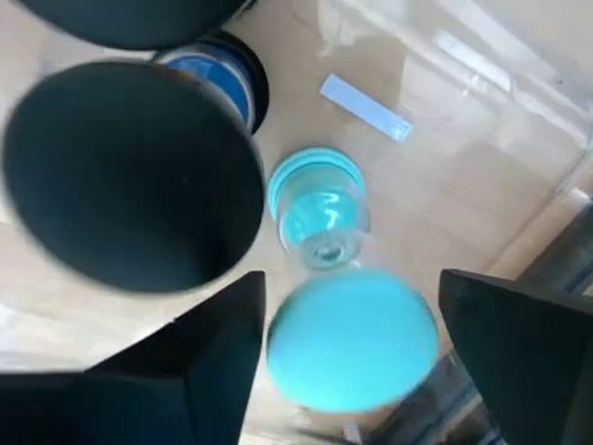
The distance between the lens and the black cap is 70 millimetres.
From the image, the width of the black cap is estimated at 44 millimetres.
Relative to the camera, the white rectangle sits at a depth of 172 millimetres.
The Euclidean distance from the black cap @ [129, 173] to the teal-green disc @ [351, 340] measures 60 millimetres.
